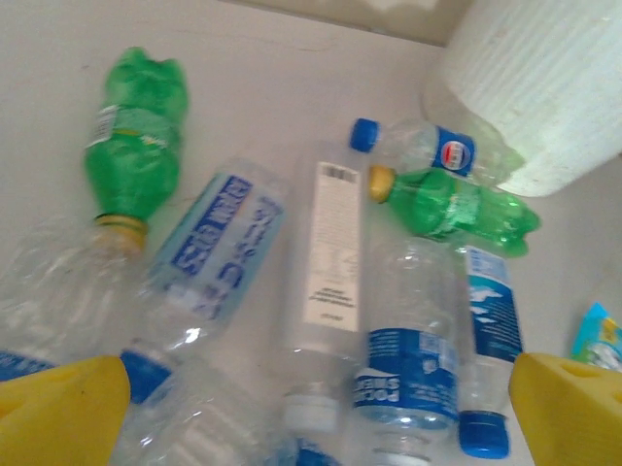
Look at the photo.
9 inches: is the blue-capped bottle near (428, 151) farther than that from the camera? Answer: yes
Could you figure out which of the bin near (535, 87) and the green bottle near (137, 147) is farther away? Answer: the bin
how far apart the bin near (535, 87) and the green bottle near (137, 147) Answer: ~13.3 inches
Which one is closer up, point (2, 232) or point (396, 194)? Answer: point (2, 232)
